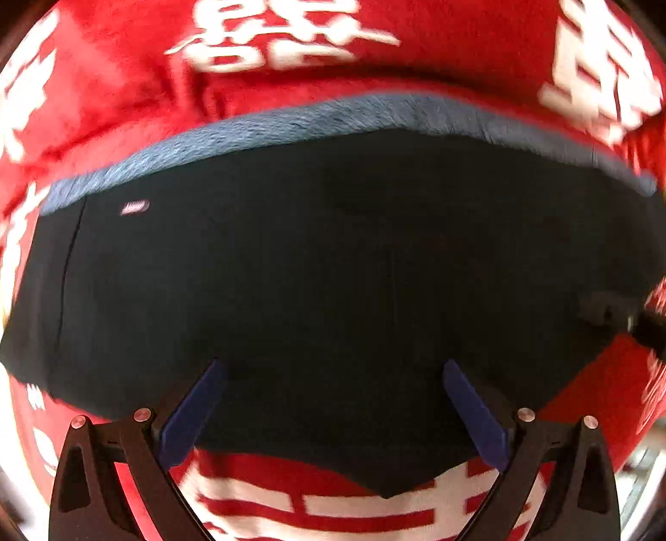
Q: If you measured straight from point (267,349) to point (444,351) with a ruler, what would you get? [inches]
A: Best guess: 3.3 in.
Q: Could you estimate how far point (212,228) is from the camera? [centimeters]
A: Close to 12.6 cm.
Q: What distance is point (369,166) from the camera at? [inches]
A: Point (369,166) sits about 5.3 in away.
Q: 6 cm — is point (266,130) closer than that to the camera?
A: no
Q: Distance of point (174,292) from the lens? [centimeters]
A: 11.9 cm, roughly.
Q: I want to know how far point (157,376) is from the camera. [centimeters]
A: It's 10.9 cm away.
